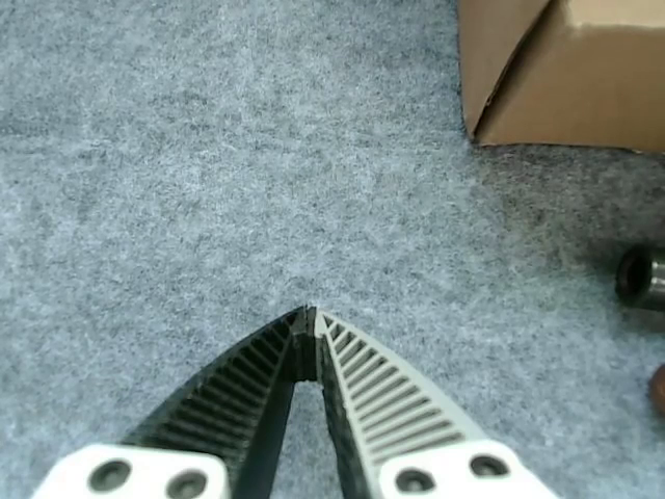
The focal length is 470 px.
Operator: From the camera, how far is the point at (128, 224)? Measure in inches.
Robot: 5.6 in
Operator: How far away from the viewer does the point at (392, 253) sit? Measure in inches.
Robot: 5.4 in
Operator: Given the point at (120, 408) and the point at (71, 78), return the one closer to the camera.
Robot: the point at (120, 408)
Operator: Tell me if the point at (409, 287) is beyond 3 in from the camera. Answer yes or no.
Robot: yes
